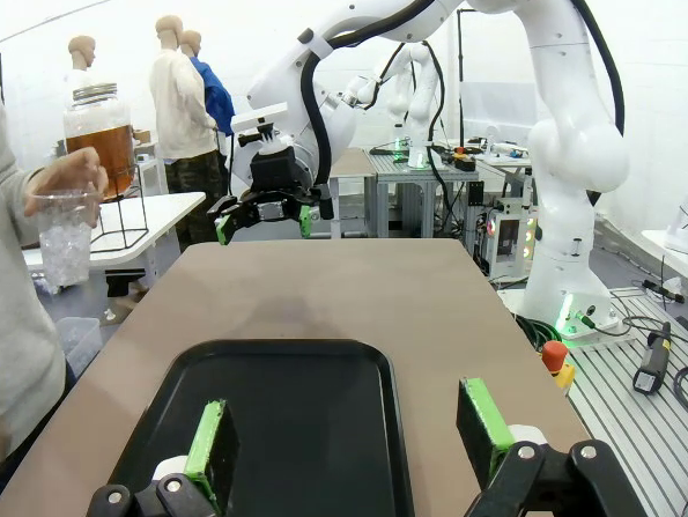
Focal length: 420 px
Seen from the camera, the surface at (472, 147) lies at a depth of 8.2 ft.
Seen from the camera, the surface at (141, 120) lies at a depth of 11.3 ft.
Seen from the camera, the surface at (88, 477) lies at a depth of 1.0 ft.
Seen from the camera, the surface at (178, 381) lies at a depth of 1.5 ft.
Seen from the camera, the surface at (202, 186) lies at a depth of 7.1 ft.
